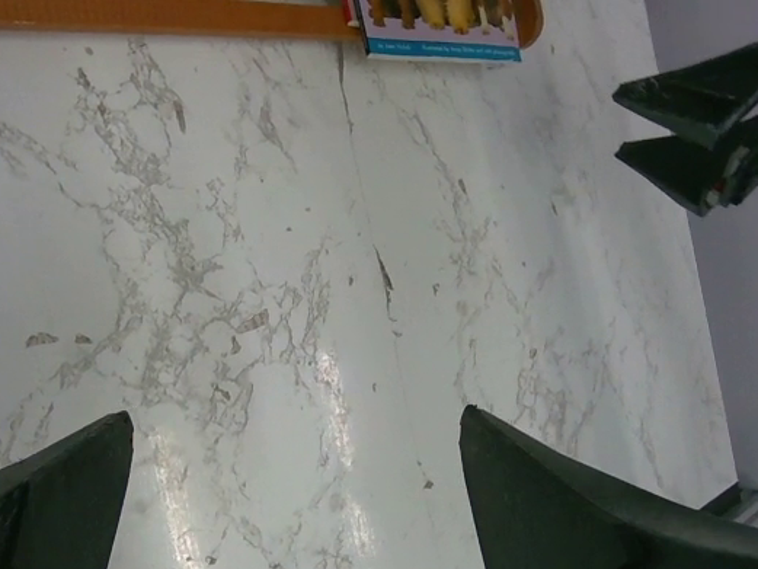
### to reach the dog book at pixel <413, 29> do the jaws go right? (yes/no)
Yes

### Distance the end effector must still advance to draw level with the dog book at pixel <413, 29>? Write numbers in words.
Thirty-six centimetres

